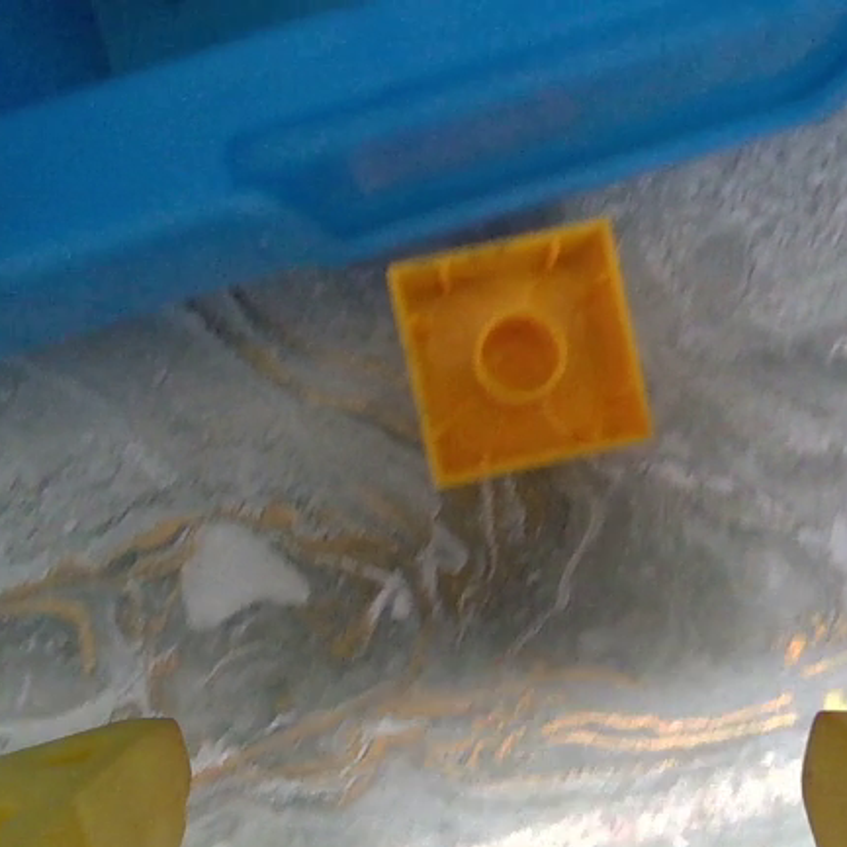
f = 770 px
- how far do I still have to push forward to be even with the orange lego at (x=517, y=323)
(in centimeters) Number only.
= 4.0
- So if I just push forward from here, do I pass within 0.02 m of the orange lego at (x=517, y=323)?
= no
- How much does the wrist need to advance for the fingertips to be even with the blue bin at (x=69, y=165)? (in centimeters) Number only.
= 0.9
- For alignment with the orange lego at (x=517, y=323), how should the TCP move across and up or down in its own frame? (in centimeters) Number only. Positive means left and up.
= (-0.3, 4.3)
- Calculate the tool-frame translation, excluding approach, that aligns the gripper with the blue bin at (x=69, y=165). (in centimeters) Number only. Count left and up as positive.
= (4.1, 6.7)
